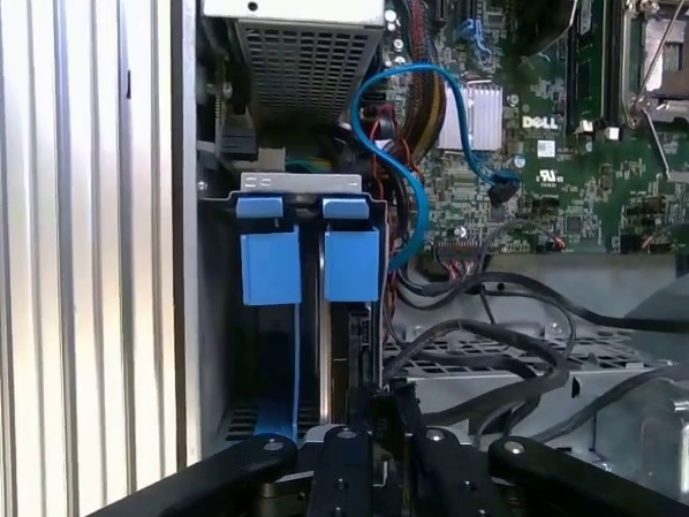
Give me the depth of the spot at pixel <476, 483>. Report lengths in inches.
about 3.4in

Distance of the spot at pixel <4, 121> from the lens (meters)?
about 0.290m

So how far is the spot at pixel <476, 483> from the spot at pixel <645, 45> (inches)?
about 14.4in

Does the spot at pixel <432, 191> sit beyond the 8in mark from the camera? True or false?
true

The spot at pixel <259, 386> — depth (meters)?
about 0.280m

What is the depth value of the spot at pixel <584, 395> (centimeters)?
about 24.3cm

